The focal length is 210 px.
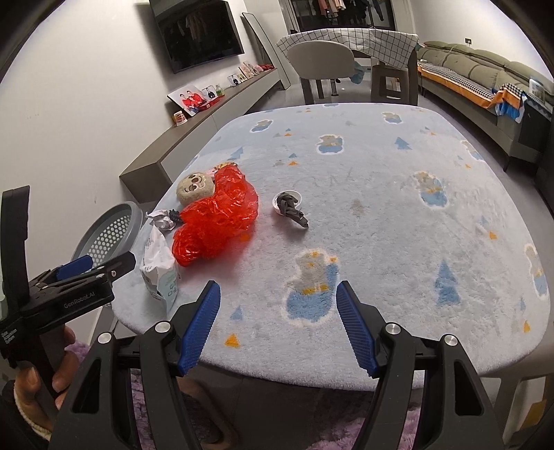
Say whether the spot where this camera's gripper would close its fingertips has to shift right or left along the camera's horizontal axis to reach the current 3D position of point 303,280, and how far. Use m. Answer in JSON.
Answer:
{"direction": "right", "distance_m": 0.025}

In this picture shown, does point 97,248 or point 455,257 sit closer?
point 455,257

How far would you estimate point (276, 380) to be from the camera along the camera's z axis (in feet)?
0.522

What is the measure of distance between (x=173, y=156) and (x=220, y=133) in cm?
39.4

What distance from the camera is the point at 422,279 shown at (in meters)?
0.182

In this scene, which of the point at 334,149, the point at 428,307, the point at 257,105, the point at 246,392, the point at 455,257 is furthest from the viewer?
the point at 257,105

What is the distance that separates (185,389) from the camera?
0.461 metres

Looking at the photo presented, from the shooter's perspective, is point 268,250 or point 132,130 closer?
point 268,250

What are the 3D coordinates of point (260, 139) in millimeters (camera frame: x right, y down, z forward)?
(-42, -229, 467)

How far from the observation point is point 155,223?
1.001 ft

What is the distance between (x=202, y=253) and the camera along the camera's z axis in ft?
0.813

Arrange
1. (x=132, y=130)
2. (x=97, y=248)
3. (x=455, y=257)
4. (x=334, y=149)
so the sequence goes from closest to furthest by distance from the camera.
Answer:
(x=455, y=257) < (x=334, y=149) < (x=97, y=248) < (x=132, y=130)

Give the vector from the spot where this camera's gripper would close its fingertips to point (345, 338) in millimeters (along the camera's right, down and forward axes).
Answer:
(59, 55, 40)

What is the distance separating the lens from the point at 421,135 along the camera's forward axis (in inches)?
14.02

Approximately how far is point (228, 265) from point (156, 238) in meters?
0.102

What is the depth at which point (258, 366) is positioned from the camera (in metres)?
0.169

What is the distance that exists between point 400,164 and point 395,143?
0.082 metres

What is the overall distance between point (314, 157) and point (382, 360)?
14.11 inches

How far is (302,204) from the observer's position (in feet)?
0.961

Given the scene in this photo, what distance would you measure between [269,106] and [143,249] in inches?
95.38

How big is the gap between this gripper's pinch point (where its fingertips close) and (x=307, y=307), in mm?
82

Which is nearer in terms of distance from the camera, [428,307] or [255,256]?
[428,307]

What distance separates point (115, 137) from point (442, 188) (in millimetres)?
1267

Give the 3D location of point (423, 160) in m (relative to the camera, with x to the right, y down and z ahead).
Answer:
(0.262, -0.137, 0.300)

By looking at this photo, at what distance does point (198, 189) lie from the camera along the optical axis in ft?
1.047

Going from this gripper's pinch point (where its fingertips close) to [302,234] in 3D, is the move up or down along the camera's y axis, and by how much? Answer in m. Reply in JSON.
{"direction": "up", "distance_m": 0.039}

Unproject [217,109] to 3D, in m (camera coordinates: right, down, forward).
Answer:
(-0.384, -0.799, 1.128)
